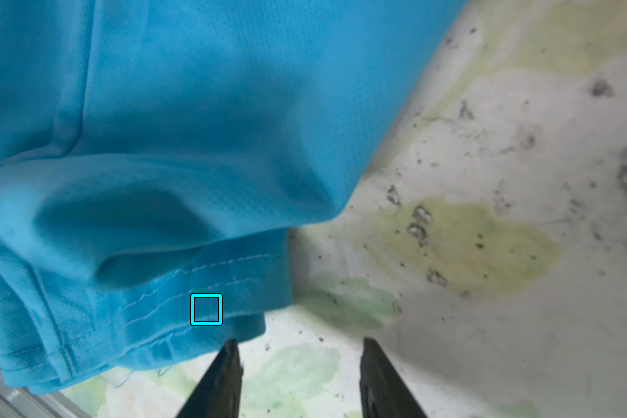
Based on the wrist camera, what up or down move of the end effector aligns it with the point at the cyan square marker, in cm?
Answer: Up 1.3 cm
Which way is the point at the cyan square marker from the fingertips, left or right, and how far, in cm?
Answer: Left 2.9 cm
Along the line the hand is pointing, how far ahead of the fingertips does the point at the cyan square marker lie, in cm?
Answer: About 0.6 cm
